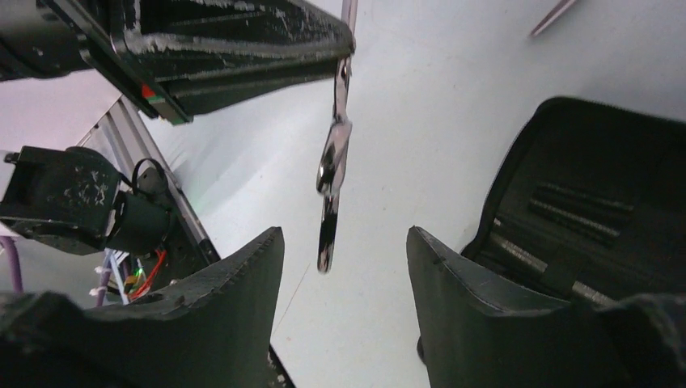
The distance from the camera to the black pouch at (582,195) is 22.4 cm.
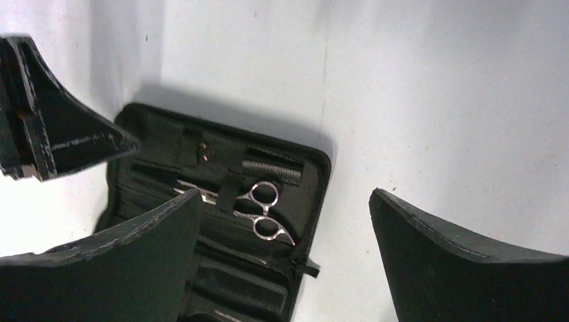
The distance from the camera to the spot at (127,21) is 28.9 cm.
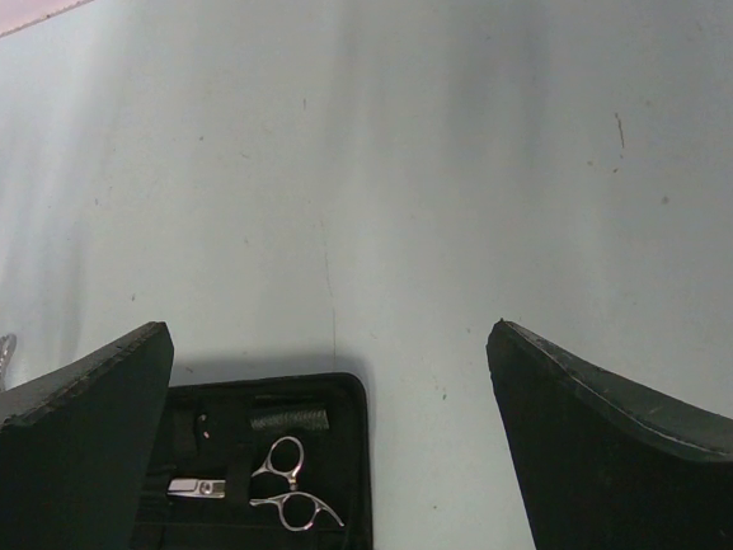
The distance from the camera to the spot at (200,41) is 53.9 cm.
